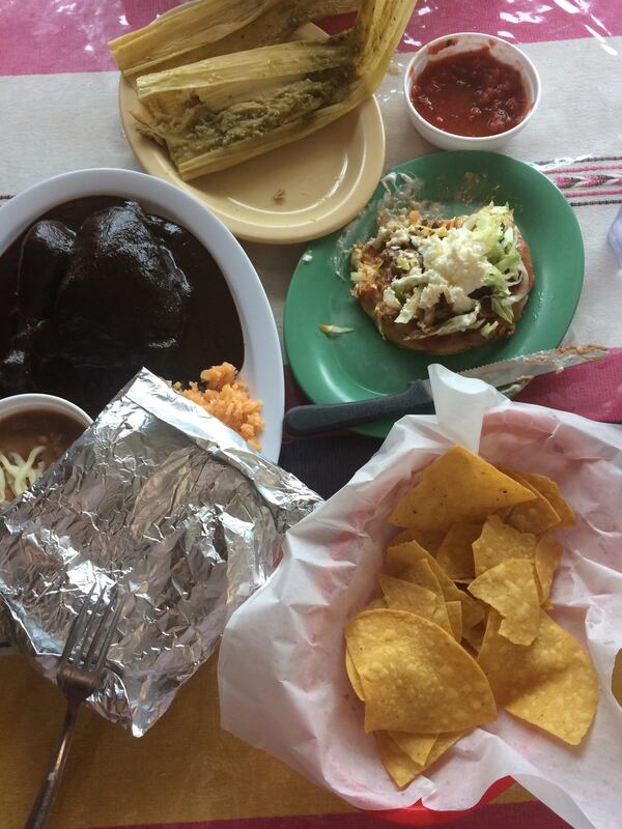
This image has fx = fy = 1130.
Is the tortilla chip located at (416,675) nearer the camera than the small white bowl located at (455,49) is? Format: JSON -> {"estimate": true}
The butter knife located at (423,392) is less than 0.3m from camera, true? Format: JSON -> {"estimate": false}
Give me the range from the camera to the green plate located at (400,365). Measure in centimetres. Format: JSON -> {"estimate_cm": 77.1}
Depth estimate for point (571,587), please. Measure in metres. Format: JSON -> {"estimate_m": 0.688}
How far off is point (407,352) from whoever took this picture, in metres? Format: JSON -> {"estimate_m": 0.771}
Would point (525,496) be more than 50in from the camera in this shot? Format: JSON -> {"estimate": false}
